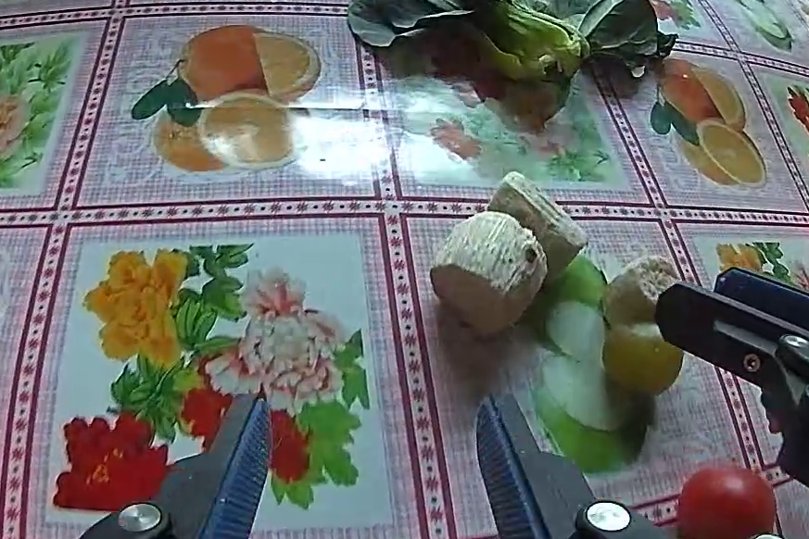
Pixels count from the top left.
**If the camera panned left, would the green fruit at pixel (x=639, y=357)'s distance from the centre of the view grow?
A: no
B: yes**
B

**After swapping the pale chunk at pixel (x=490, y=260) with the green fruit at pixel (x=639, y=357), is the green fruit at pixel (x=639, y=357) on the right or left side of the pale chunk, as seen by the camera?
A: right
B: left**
B

